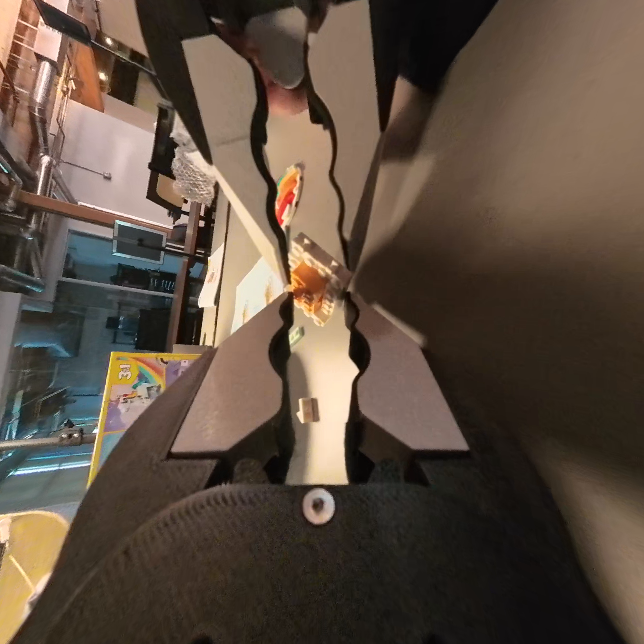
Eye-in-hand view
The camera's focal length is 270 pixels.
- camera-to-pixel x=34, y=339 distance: 169.2 inches
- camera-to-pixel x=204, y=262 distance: 99.7 inches
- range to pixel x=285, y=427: 2.9 inches
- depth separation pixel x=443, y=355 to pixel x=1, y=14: 139.4 inches
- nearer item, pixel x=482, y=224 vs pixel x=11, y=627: Pixel x=482, y=224
